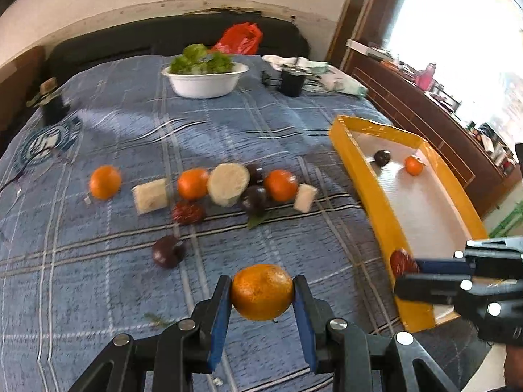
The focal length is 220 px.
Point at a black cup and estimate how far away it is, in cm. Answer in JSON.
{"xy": [291, 82], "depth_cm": 39.3}
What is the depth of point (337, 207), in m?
0.254
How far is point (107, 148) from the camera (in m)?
0.242
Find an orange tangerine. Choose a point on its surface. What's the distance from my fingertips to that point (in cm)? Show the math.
Where the fingertips would meet: at (262, 281), depth ≈ 13.1 cm
Orange tangerine: at (262, 291), depth ≈ 10.5 cm
Ahead = object depth − fingertip depth = 10.5 − 13.1 = -2.6 cm
Right of the fingertips ≈ 0.0 cm
Down from the fingertips ≈ -0.2 cm
Total distance = √(ahead² + right² + down²) = √((-2.6)² + 0.0² + (-0.2)²) = 2.6 cm
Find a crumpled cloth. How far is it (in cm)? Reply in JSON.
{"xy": [336, 76], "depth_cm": 49.1}
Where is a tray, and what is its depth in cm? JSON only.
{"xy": [380, 212], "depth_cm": 22.1}
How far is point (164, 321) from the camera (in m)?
0.150
